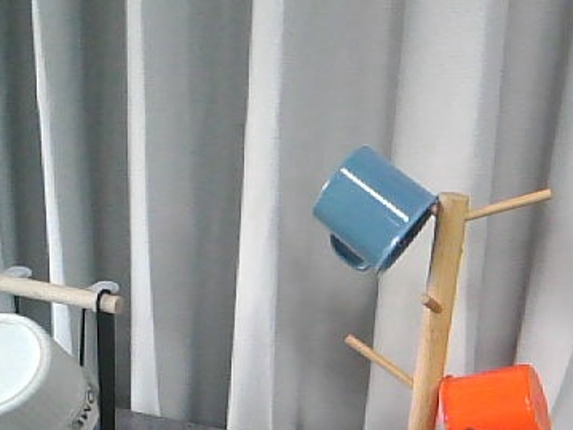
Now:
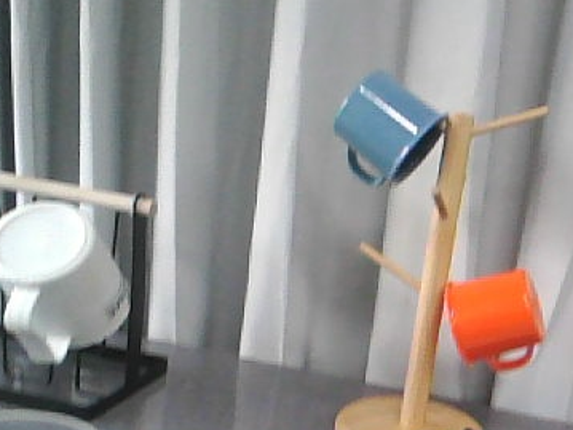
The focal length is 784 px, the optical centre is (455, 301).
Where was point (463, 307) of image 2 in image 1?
[460, 405]
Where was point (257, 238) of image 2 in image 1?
[240, 310]
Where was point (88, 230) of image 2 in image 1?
[43, 350]
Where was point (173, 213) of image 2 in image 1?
[148, 285]
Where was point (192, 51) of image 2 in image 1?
[158, 114]
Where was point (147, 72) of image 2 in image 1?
[112, 134]
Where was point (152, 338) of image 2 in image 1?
[135, 412]
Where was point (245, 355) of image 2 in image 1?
[233, 429]
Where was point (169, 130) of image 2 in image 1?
[139, 199]
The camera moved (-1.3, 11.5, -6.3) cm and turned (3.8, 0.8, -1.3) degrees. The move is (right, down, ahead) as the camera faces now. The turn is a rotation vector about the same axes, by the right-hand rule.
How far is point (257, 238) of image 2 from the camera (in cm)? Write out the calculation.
Match in image 1: (240, 310)
Lens distortion: small
Without the rotation = (240, 310) rotated by (-3.8, -0.8, 1.3) degrees = (227, 357)
Shift in y = 357 - 238 = 119 px
Pixels from centre = 357 - 301 = 56 px
Depth = (focal length * move down - pixels from centre * move ahead) / shift = (784 * 11.5 - 56 * (-6.3)) / 119 = (9016 - (-352.8)) / 119 = 9368.8 / 119 = 78.7 cm
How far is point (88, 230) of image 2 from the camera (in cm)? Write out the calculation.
Match in image 1: (43, 350)
Lens distortion: small
Without the rotation = (43, 350) rotated by (-3.8, -0.8, 1.3) degrees = (25, 393)
Shift in y = 393 - 230 = 163 px
Pixels from centre = 393 - 301 = 92 px
Depth = (focal length * move down - pixels from centre * move ahead) / shift = (784 * 11.5 - 92 * (-6.3)) / 163 = (9016 - (-579.6)) / 163 = 9595.6 / 163 = 58.9 cm
